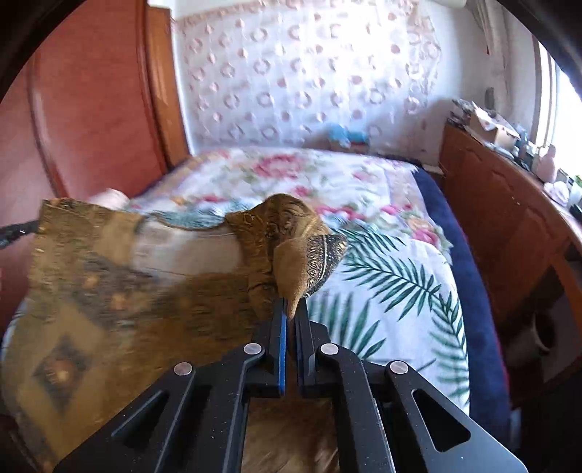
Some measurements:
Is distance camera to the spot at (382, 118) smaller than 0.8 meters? Nope.
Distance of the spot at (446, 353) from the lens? 0.14 meters.
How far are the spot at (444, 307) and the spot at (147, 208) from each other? 0.94 meters.
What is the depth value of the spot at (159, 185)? 0.95 meters.
